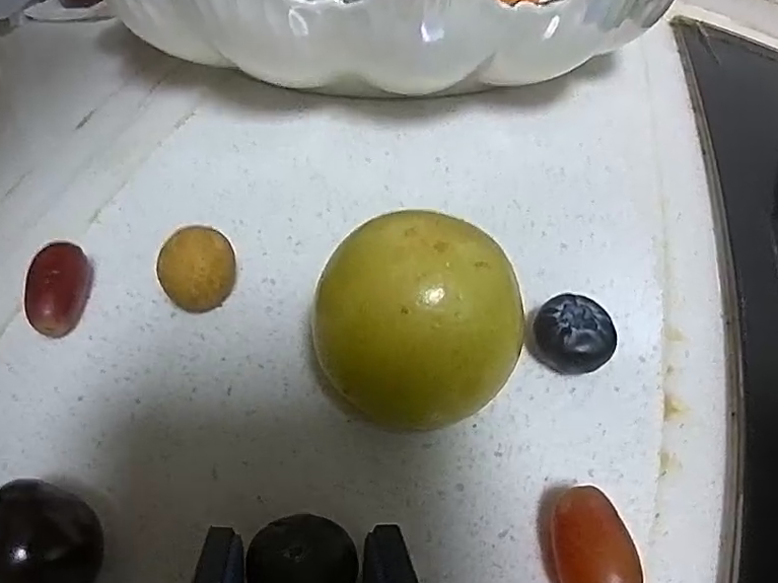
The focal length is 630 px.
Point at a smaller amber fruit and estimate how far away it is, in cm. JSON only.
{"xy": [194, 262], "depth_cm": 16.2}
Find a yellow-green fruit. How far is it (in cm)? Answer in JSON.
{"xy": [420, 307], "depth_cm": 11.9}
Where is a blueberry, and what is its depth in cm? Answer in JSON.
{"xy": [572, 331], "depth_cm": 14.4}
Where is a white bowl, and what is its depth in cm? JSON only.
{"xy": [357, 14], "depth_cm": 16.1}
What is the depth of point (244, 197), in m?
0.202
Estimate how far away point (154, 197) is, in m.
0.208
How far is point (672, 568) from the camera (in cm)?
12.0
